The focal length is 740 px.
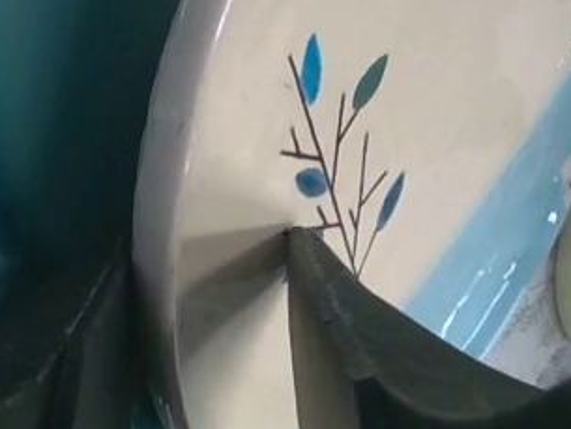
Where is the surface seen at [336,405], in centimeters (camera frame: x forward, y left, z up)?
(8.9, -0.6, -2.2)

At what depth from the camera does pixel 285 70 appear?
0.13m

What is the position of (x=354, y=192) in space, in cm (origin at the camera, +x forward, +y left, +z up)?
(16.1, -1.5, 0.5)

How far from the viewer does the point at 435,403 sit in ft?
0.21

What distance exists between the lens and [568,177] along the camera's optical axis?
0.850ft

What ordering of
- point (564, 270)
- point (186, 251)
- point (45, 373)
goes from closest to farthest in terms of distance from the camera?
point (45, 373) → point (186, 251) → point (564, 270)

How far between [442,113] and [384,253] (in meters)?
0.04

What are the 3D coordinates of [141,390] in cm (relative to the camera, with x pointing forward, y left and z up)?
(14.3, 2.8, -3.4)

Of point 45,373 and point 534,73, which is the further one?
point 534,73

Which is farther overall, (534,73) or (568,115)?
(568,115)

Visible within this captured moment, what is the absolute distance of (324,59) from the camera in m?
0.14

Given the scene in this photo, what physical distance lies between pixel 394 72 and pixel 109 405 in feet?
0.29

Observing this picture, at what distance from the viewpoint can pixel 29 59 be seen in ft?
0.38

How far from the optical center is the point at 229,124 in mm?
120

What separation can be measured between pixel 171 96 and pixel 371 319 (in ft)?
0.14

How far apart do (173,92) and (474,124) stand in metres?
0.11

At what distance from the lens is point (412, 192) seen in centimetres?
18.3

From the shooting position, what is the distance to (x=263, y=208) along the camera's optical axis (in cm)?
13.8

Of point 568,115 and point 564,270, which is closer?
point 568,115

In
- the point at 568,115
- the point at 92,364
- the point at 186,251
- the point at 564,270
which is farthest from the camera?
the point at 564,270

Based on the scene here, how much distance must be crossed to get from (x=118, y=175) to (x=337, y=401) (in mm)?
71

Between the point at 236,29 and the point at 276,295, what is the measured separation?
63 mm

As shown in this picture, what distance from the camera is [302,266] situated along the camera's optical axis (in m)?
0.12
